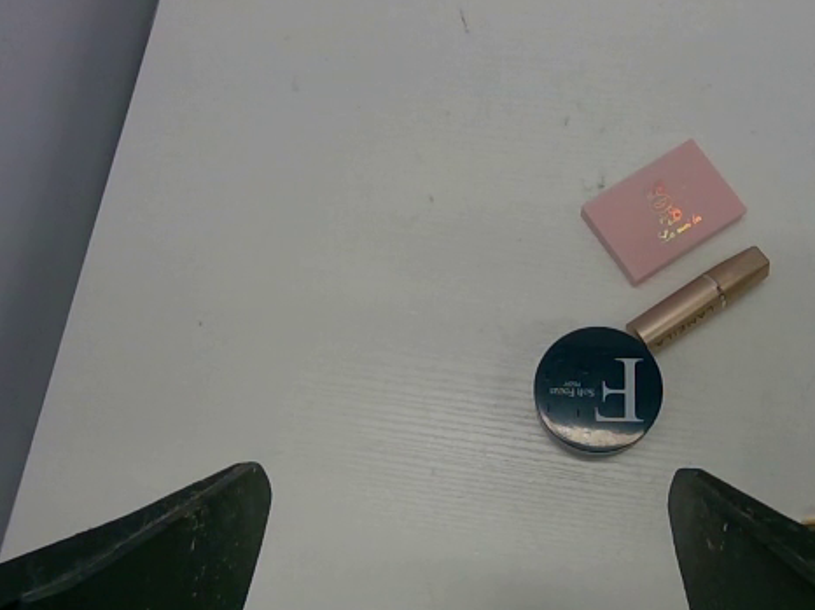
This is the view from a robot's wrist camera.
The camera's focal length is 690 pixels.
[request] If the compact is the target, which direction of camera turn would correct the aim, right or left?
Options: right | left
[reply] right
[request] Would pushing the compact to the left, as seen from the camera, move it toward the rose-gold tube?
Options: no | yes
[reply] no
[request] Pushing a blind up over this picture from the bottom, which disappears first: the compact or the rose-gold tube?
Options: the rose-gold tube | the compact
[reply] the compact
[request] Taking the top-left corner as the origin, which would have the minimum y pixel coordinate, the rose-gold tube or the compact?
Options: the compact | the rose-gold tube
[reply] the rose-gold tube
